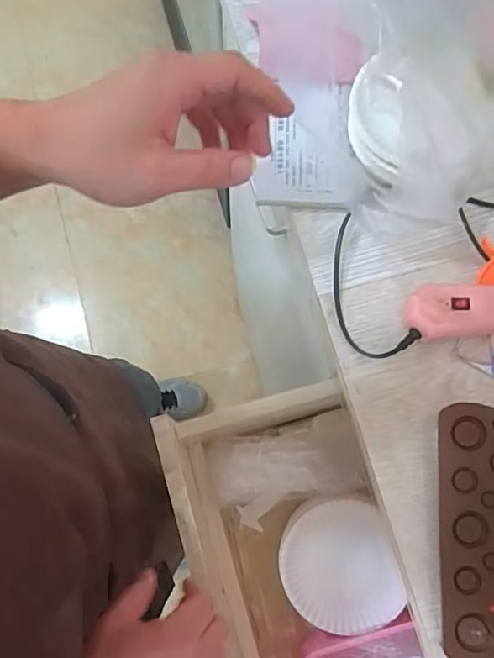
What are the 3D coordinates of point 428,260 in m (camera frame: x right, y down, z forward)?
(0.168, -0.057, 0.515)

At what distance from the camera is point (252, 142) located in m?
0.374

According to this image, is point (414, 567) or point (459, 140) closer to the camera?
point (414, 567)

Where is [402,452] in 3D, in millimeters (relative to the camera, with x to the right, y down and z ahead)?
(135, 111, 456)

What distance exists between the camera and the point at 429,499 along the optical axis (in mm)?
443

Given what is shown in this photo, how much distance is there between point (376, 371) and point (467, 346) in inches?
3.35

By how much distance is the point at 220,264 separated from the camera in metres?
1.538

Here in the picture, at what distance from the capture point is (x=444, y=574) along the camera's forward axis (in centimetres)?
41.6

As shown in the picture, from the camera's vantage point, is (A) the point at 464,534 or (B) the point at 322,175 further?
(B) the point at 322,175

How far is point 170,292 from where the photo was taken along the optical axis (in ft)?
4.967

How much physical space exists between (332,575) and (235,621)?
10.7 cm

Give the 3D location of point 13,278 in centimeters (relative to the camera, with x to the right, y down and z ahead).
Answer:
(-64.6, -12.2, 153.4)

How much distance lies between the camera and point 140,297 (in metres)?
1.496

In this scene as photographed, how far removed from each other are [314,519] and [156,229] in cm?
125.3

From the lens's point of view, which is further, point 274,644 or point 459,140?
point 274,644

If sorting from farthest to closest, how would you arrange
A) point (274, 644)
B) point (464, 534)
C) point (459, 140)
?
1. point (274, 644)
2. point (459, 140)
3. point (464, 534)

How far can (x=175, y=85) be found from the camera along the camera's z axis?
31.3 centimetres

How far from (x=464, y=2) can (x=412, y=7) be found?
4.6cm

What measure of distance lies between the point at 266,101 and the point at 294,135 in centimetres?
20.9

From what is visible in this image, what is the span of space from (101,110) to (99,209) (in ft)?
4.688

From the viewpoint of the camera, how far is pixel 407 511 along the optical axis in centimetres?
44.0

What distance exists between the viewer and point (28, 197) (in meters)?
1.657

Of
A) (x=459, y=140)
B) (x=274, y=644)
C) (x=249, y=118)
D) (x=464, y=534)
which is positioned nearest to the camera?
(x=249, y=118)
